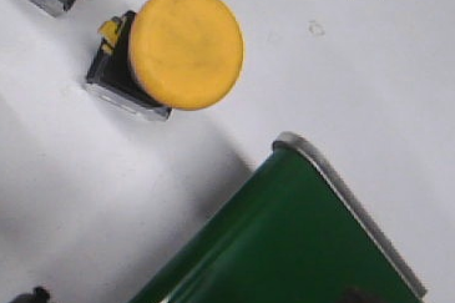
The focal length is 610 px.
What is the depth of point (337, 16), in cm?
29.4
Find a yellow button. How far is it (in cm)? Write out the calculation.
Location: (186, 39)
Edges: (130, 41), (242, 55)
Size in the image = sqrt((242 - 130)^2 + (55 - 41)^2) = 113 px
Physical size: about 3.6 cm
Distance from the camera = focal length * physical size / size in the image = 610 * 3.6 / 113 = 19.4 cm
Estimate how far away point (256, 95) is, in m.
0.281
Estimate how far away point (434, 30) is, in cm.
31.6
